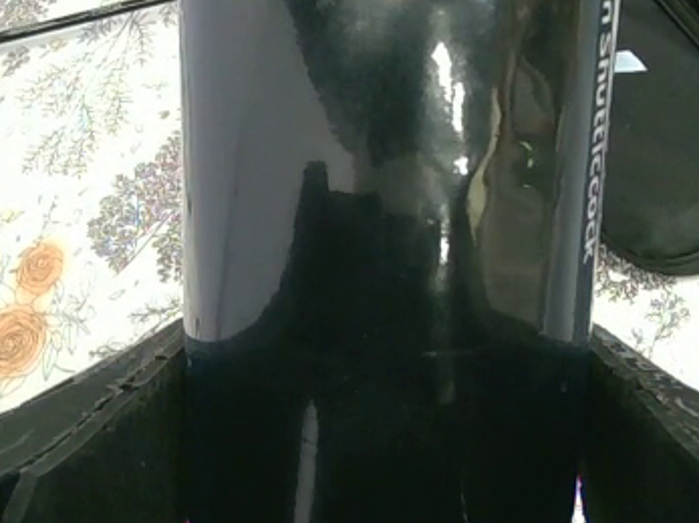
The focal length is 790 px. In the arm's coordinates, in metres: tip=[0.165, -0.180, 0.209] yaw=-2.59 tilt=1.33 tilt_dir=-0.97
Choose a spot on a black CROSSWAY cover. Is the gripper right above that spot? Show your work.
Black CROSSWAY cover: at (695, 111)
Spot straight below the gripper: (385, 340)
Error right in the image ≈ 0.106 m
Error up in the image ≈ 0.163 m
Image right, in the arm's axes = (cos(yaw), sin(yaw)) = (cos(-2.59), sin(-2.59)) = (-0.852, -0.524)
Image up, in the arm's axes = (-sin(yaw), cos(yaw)) = (0.524, -0.852)
Move = error right × image right + error up × image up = 0.106 × (-0.852, -0.524) + 0.163 × (0.524, -0.852) = (-0.005, -0.194) m
New position = tip + move = (0.165, -0.180) + (-0.005, -0.194) = (0.160, -0.374) m
Distance to move = √((-0.005)² + (-0.194)²) = 0.194 m
Lined up (within 0.02 m)? 0.194 ≥ 0.02, so no
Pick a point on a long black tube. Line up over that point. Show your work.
Long black tube: at (383, 51)
Spot straight below the gripper: (385, 340)
Error right in the image ≈ 0.014 m
Error up in the image ≈ 0.013 m
Image right, in the arm's axes = (cos(yaw), sin(yaw)) = (cos(-2.59), sin(-2.59)) = (-0.852, -0.524)
Image up, in the arm's axes = (-sin(yaw), cos(yaw)) = (0.524, -0.852)
Move = error right × image right + error up × image up = 0.014 × (-0.852, -0.524) + 0.013 × (0.524, -0.852) = (-0.005, -0.018) m
New position = tip + move = (0.165, -0.180) + (-0.005, -0.018) = (0.160, -0.198) m
Distance to move = √((-0.005)² + (-0.018)²) = 0.019 m
Lined up before the move (within 0.02 m)? 0.019 < 0.02, so yes
